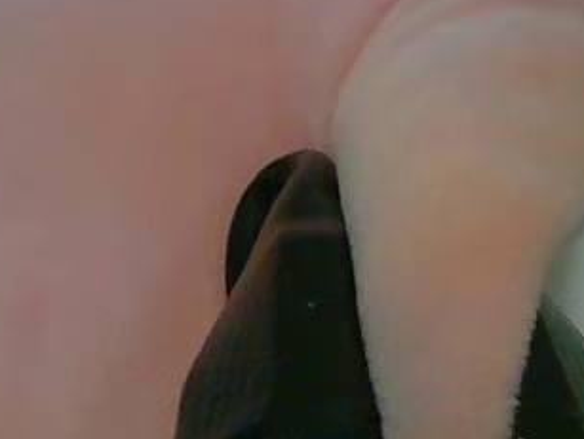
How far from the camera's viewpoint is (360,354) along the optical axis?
0.197ft

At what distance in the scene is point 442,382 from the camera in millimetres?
59

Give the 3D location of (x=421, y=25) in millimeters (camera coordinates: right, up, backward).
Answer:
(16, 23, -91)

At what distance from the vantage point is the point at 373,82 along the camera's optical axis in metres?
0.084

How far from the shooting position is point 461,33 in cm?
8.7

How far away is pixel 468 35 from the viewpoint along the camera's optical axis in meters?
0.087

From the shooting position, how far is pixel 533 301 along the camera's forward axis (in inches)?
2.47

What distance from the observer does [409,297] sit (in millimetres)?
62

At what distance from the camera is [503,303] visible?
61 millimetres

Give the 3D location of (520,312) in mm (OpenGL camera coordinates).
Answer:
(18, -7, -61)

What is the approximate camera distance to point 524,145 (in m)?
0.072

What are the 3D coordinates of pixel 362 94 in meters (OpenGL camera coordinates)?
(0.008, 0.014, -0.084)
